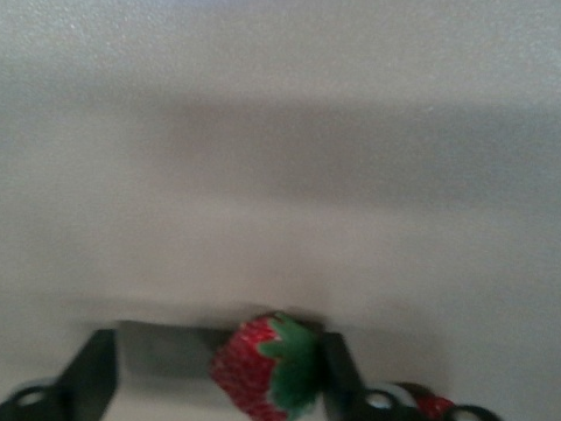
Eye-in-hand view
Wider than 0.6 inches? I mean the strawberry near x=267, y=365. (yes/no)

yes

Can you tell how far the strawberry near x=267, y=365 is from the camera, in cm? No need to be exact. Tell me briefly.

The camera sees the strawberry near x=267, y=365 at a depth of 14 centimetres.

